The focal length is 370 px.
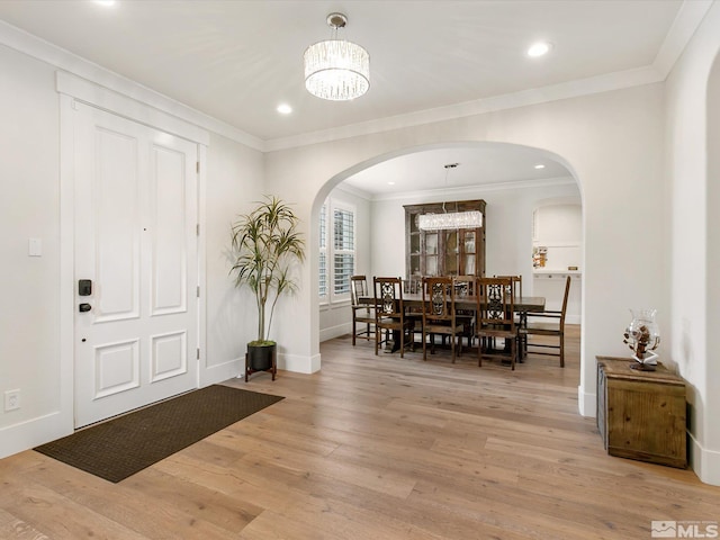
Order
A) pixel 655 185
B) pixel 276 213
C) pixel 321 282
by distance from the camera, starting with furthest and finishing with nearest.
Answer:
pixel 321 282, pixel 276 213, pixel 655 185

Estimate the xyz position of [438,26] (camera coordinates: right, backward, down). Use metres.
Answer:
(0.50, -2.32, -1.54)

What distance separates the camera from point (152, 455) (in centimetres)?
238

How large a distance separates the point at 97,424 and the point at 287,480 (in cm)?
173

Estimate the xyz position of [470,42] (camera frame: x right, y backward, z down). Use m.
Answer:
(0.75, -2.49, -1.55)

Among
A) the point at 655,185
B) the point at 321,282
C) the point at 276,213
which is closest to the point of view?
the point at 655,185

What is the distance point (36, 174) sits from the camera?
247cm

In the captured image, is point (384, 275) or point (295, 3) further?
point (384, 275)

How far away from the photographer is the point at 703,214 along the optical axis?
6.83ft

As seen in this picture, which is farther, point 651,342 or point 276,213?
point 276,213

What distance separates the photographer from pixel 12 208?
2.36 meters

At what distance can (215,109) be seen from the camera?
3.57 m

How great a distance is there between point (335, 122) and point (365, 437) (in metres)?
3.03

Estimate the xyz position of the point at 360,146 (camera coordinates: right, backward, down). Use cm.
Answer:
(1, -392, -132)

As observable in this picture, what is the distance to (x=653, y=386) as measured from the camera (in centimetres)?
228

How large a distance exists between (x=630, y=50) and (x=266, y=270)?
378cm

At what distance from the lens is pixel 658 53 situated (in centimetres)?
260

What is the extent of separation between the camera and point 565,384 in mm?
3838

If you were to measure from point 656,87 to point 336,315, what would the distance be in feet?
17.2

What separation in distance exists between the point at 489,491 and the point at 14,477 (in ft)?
8.84

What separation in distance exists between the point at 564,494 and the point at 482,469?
43 cm

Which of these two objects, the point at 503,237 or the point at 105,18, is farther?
the point at 503,237

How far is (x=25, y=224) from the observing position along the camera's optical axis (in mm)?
2418
